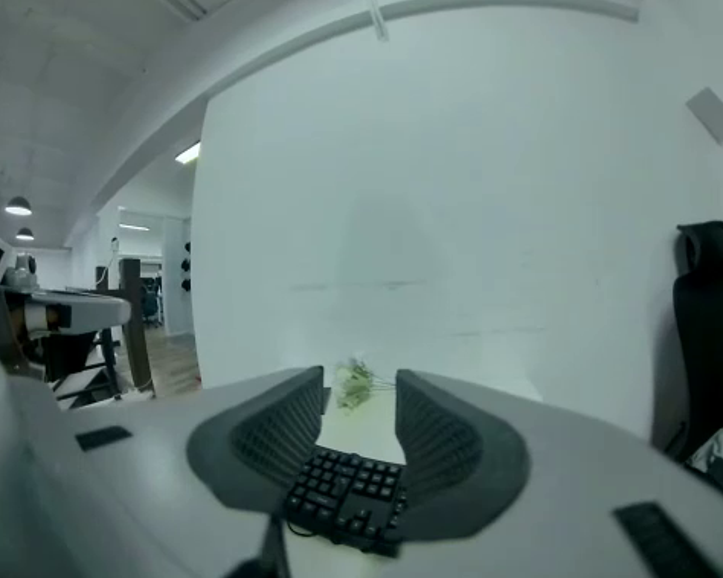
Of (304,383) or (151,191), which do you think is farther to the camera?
(151,191)

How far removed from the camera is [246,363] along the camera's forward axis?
89.3 centimetres

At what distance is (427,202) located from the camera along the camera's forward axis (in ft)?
1.999

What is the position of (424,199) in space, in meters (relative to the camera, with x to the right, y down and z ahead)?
(0.183, -0.255, 0.611)

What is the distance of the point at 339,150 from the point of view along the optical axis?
68.2 centimetres

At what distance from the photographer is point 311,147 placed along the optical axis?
0.714 metres

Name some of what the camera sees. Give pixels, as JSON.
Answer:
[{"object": "keyboard", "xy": [340, 491]}]

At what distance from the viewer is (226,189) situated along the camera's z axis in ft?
2.846

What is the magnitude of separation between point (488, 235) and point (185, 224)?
490.4 centimetres

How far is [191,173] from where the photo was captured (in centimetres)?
303.9

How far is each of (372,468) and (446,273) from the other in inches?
19.04

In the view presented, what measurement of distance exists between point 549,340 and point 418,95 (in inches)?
33.21

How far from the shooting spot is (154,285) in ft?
12.999

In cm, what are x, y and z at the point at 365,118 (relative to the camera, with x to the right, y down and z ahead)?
(1.2, -56.9, 64.2)

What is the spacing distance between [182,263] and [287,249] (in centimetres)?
432.9

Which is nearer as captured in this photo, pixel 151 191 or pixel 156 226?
pixel 151 191

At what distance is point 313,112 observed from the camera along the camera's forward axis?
70.2 centimetres
